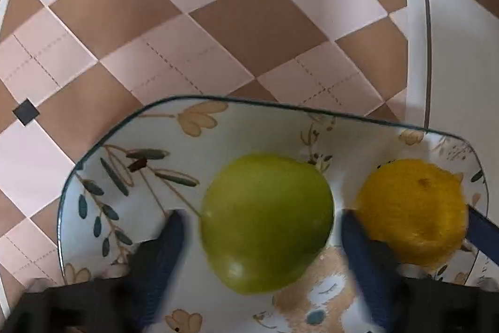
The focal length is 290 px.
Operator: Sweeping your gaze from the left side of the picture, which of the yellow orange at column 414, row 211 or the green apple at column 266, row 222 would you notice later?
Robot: The yellow orange
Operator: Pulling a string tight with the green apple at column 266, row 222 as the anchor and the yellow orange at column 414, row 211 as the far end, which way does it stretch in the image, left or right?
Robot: Right
